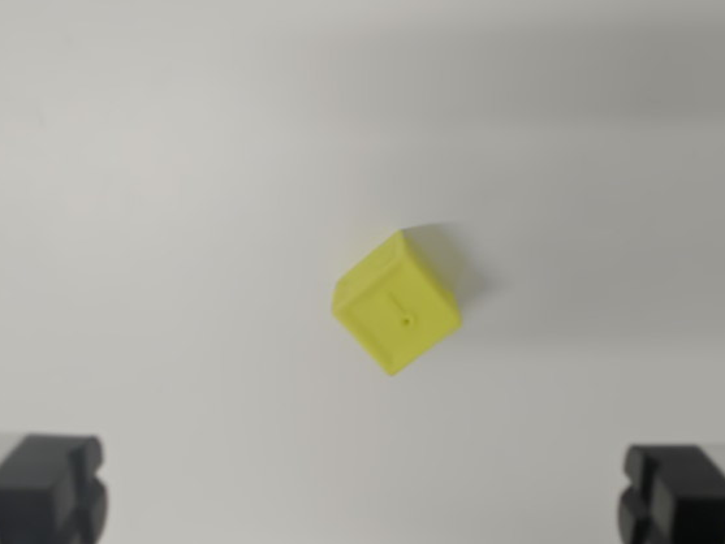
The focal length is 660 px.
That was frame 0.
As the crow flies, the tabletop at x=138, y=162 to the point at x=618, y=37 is 285 millimetres.
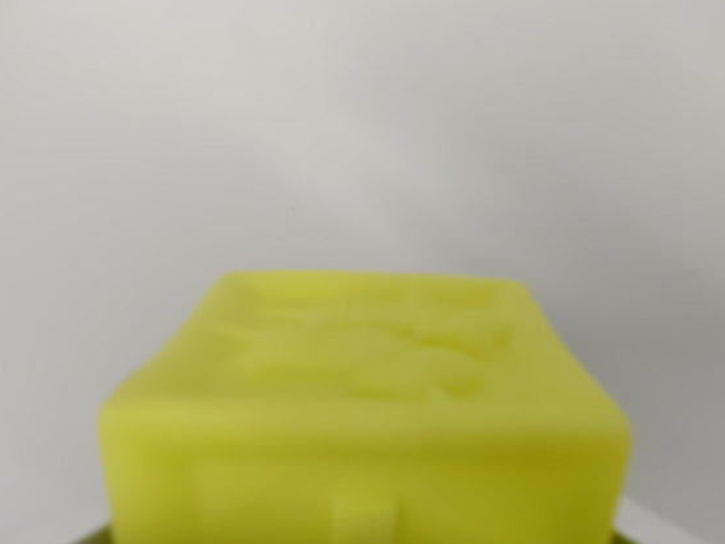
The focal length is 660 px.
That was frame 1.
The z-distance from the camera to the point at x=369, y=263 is 272 millimetres.
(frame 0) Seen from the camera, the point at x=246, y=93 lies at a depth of 382 millimetres.
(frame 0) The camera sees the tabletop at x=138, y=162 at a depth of 393 millimetres.
